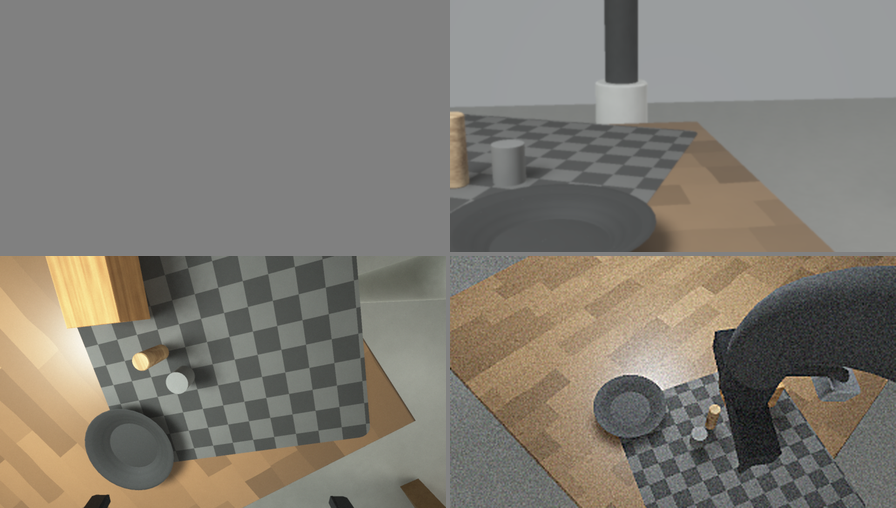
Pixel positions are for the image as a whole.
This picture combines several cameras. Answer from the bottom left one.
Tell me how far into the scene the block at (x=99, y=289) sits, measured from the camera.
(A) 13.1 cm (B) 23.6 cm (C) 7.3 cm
B

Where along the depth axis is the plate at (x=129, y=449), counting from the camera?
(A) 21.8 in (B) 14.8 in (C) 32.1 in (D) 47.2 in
B

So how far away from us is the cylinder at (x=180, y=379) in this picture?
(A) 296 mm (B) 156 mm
A

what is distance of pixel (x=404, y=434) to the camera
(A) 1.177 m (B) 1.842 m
A

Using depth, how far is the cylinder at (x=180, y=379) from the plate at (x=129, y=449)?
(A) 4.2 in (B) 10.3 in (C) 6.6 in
C

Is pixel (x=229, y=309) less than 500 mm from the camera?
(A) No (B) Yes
B

